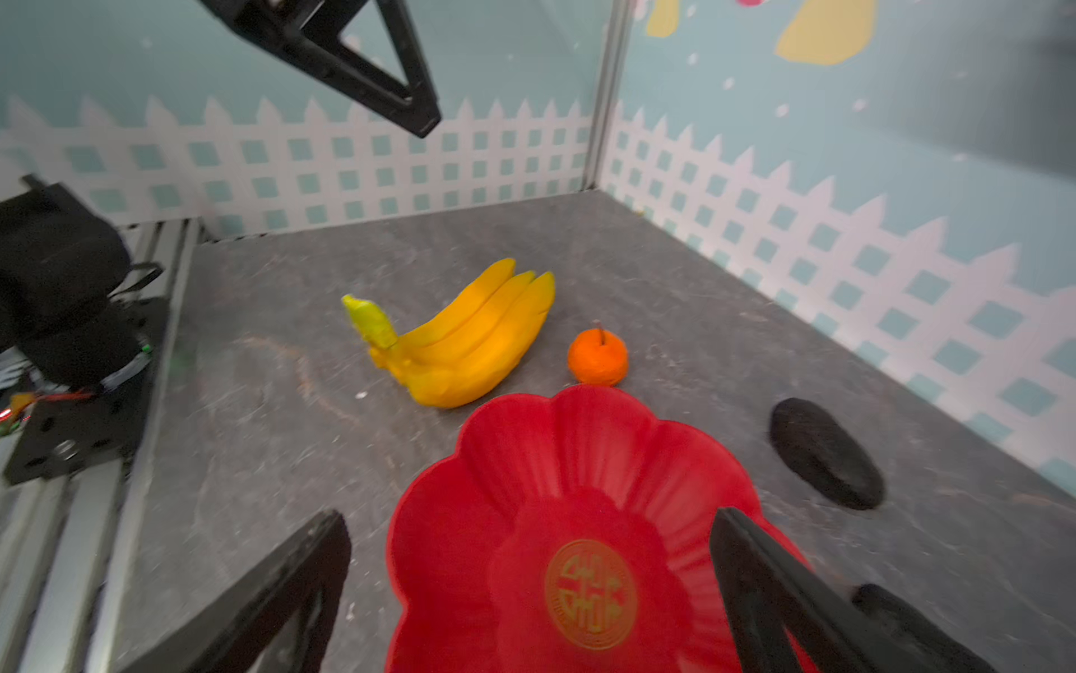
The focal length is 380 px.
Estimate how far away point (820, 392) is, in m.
0.42
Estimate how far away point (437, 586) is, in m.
0.23
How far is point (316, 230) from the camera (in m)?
0.58
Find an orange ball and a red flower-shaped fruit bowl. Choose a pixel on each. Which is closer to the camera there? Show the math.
Orange ball: pixel (599, 351), depth ≈ 37.7 cm
Red flower-shaped fruit bowl: pixel (551, 568), depth ≈ 26.3 cm
Comparison: 26.3 < 37.7
Closer: red flower-shaped fruit bowl
